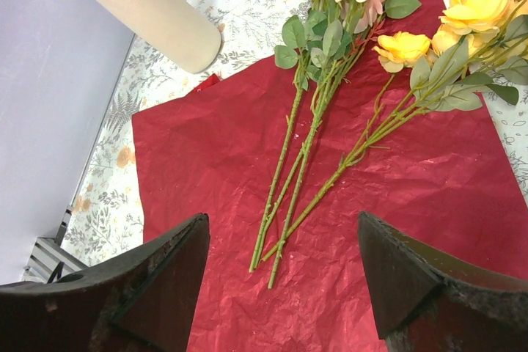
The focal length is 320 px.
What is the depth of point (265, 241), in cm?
42.8
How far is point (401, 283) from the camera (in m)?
0.094
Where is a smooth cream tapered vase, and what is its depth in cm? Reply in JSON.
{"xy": [166, 21], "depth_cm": 48.0}
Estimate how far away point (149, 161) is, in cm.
56.3
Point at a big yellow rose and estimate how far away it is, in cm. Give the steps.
Location: (401, 49)
Edges: (380, 55), (428, 47)
Apparent size = √((428 - 380)² + (55 - 47)²) = 49 px
Physical size ≈ 5.3 cm
Depth = focal length · physical size / apparent size = 320 · 5.3 / 49 = 34.6 cm
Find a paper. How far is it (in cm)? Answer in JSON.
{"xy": [435, 183], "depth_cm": 34.1}
